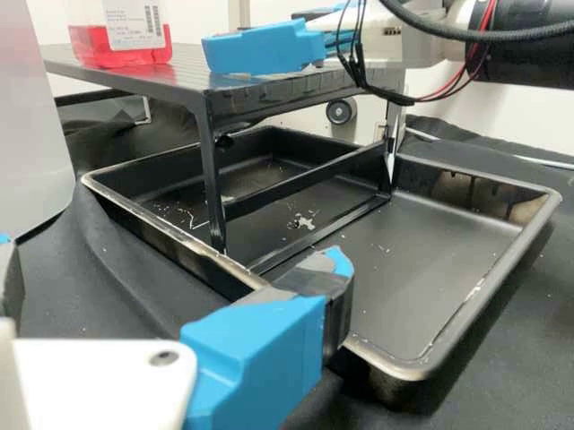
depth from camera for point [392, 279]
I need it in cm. Its depth is about 31.6 centimeters.
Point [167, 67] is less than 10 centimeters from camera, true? Nope
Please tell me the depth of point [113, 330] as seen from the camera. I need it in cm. 27.1 centimeters or so.
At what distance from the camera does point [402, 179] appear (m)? Approximately 0.443 meters.
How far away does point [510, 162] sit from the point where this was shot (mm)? It's 519 millimeters away.
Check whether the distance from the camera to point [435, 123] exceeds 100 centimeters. Nope
